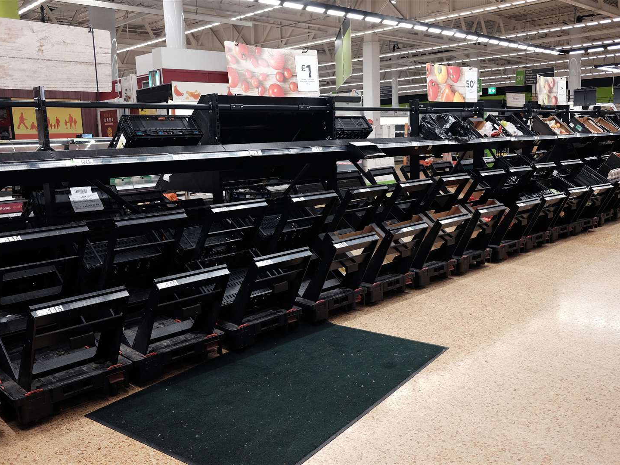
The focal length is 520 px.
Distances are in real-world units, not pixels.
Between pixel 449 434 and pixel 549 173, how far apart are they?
15.5 ft

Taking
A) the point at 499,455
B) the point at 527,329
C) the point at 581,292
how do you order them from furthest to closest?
the point at 581,292, the point at 527,329, the point at 499,455

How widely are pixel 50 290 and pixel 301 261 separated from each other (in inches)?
57.3

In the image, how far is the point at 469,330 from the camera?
3416mm

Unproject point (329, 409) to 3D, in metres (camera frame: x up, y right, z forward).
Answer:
(-0.84, 0.09, 2.46)

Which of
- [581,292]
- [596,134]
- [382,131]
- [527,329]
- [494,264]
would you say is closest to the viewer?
[527,329]

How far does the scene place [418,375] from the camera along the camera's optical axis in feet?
9.15

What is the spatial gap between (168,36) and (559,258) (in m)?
6.70

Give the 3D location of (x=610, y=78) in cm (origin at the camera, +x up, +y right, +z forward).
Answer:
(791, 1541, 2656)

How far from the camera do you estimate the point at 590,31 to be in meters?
17.6

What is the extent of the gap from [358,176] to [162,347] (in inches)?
106

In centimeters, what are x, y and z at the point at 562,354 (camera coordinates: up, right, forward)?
(-71, 146, 299)

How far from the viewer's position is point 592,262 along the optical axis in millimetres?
5079

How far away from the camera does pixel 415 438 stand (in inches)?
86.6

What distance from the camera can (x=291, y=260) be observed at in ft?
10.5

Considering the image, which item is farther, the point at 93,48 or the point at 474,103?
the point at 474,103

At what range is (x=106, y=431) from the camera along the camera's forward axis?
2.31 m

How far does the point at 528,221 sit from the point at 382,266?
214 cm

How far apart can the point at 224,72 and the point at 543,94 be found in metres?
5.39

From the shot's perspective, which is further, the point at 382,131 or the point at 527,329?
the point at 382,131

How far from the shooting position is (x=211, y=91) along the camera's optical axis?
8.04 m

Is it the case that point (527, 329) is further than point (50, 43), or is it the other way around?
point (527, 329)

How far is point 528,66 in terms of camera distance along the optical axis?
78.3ft
